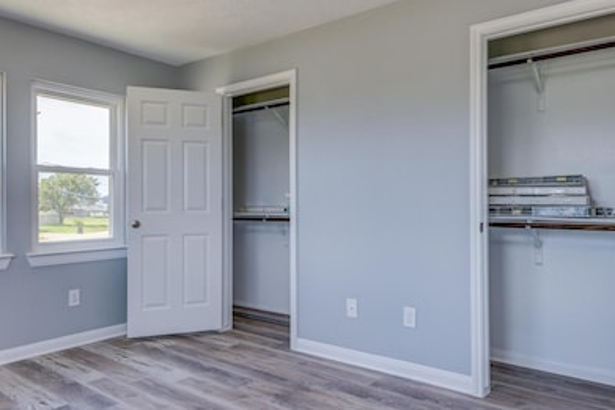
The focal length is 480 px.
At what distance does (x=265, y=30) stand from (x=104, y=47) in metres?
1.42

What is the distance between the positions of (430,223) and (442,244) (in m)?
0.14

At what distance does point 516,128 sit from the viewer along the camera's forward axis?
330cm

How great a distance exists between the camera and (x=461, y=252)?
283cm

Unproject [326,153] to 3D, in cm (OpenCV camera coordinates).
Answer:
(13, -37, 341)

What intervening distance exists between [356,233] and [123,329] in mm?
2178

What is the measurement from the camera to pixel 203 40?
3.75 metres

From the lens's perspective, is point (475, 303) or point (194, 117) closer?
point (475, 303)

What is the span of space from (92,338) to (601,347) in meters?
3.57

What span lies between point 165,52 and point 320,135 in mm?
1699

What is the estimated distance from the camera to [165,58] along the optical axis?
4.28 metres

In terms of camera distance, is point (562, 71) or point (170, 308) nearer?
point (562, 71)

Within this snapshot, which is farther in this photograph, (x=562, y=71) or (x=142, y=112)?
(x=142, y=112)

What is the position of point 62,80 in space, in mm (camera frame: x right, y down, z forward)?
(-1901, -963, 3587)

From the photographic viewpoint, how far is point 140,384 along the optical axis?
291cm

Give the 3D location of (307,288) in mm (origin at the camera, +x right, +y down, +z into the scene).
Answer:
(-7, 604, 3546)

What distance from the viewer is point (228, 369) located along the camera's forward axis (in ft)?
10.4

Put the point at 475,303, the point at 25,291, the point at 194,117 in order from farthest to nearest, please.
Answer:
the point at 194,117 → the point at 25,291 → the point at 475,303

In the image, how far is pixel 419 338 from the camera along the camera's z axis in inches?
119

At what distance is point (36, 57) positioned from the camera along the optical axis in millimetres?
3425

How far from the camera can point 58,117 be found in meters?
3.64

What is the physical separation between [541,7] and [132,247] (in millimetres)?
3227

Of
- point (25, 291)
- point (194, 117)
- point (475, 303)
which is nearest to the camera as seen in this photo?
point (475, 303)
